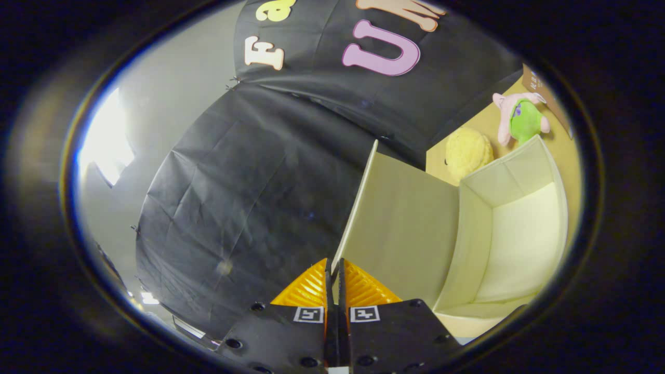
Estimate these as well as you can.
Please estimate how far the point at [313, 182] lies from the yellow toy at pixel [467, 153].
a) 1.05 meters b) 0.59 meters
b)
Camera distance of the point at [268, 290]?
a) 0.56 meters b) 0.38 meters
a)
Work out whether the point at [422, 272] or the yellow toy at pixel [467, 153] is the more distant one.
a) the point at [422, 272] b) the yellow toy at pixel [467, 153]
b)
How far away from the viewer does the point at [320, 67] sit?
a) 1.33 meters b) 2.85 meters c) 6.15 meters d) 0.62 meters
d)
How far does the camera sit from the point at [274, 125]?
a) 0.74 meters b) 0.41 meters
a)
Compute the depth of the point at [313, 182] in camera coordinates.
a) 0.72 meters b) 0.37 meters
a)
